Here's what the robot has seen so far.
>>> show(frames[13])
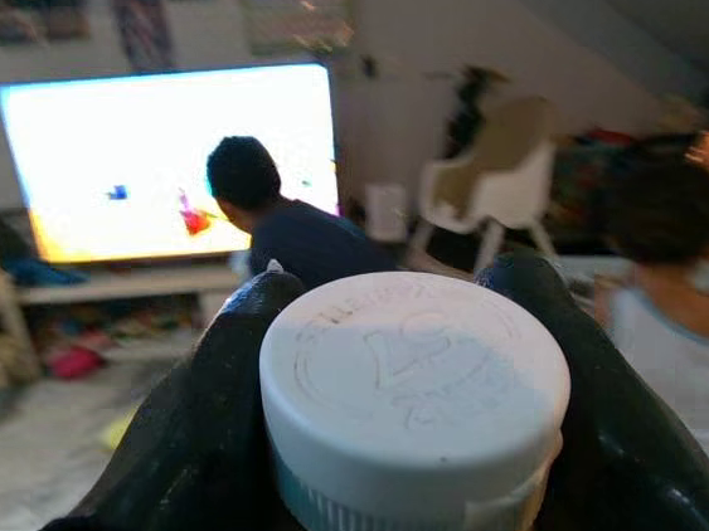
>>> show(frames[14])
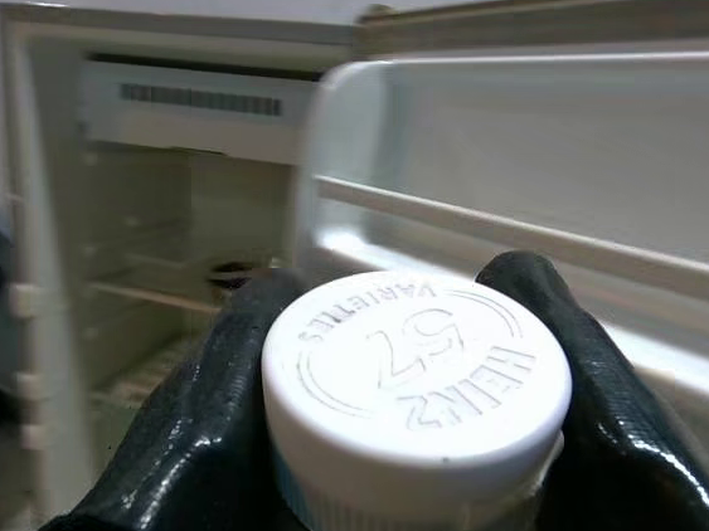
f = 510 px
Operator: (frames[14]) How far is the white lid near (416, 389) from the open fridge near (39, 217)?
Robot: About 683 mm.
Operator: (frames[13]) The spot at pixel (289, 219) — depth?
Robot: About 1075 mm.
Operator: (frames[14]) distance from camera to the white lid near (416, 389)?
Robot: About 60 mm.
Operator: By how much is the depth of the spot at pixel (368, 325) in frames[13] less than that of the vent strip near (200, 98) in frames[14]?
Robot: 534 mm.
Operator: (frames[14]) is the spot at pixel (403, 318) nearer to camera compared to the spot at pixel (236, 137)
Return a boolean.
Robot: True
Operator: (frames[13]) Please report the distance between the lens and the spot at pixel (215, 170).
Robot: About 1110 mm.
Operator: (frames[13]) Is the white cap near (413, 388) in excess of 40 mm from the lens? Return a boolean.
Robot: True
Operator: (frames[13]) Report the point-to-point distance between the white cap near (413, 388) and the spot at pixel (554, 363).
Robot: About 17 mm.
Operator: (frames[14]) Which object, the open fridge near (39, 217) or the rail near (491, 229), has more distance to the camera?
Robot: The open fridge.
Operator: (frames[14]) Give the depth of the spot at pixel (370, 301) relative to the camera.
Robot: About 73 mm.
